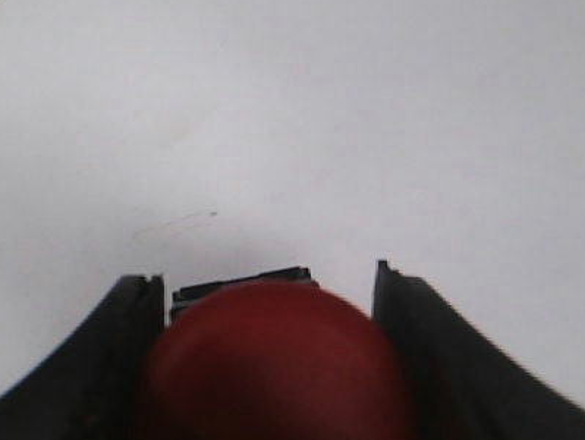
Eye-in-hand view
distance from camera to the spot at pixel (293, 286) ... 0.109 meters.
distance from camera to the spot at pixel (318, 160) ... 0.217 meters.
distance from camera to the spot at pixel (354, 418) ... 0.099 meters.
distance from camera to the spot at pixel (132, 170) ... 0.210 meters.
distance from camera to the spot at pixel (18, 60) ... 0.208 meters.
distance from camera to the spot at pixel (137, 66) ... 0.213 meters.
